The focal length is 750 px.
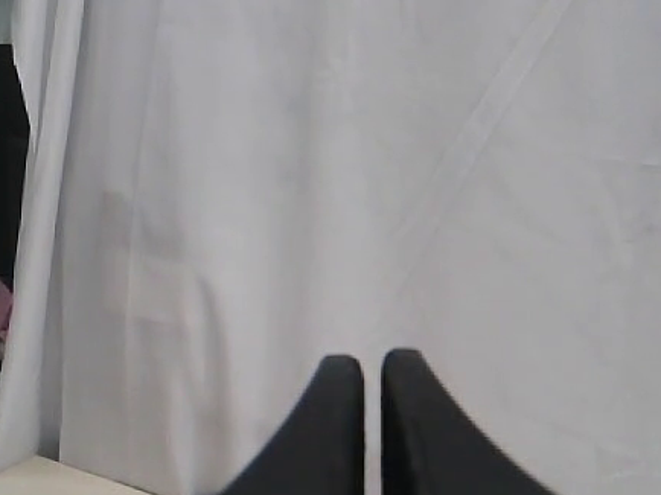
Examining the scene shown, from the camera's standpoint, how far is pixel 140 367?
881mm

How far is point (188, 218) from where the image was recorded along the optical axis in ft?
2.674

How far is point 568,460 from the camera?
27.50 inches

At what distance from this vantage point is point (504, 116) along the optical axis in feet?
2.224

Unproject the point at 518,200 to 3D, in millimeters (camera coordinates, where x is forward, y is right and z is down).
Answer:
(684, 172, -43)

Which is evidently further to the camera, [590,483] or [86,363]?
[86,363]

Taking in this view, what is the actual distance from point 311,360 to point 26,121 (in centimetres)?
44.3

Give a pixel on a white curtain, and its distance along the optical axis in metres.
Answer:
(542,127), 0.666 metres

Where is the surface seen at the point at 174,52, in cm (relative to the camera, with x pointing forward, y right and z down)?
(79.3, -16.4, -20.6)

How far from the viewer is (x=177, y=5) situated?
788 millimetres

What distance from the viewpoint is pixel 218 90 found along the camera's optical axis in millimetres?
787

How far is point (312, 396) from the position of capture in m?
0.100

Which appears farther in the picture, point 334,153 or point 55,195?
point 55,195

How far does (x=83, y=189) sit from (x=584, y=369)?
1.905ft

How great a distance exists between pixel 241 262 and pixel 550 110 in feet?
1.163

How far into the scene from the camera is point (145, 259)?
84.7cm

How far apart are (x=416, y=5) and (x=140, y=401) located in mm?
544

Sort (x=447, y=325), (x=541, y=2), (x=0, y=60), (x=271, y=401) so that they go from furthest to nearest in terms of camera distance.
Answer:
(x=0, y=60), (x=271, y=401), (x=447, y=325), (x=541, y=2)
